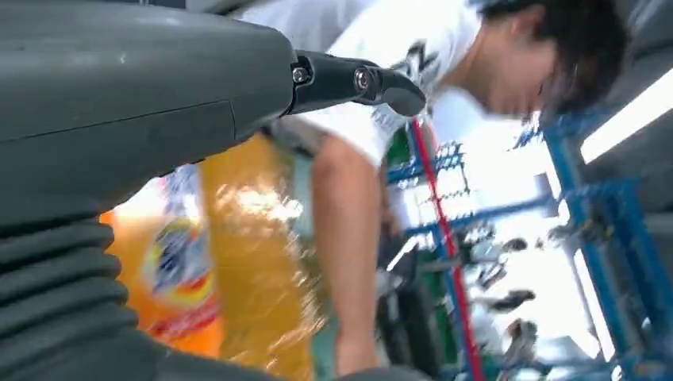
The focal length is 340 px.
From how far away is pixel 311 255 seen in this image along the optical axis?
57.6 cm

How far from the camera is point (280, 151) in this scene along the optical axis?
547 mm
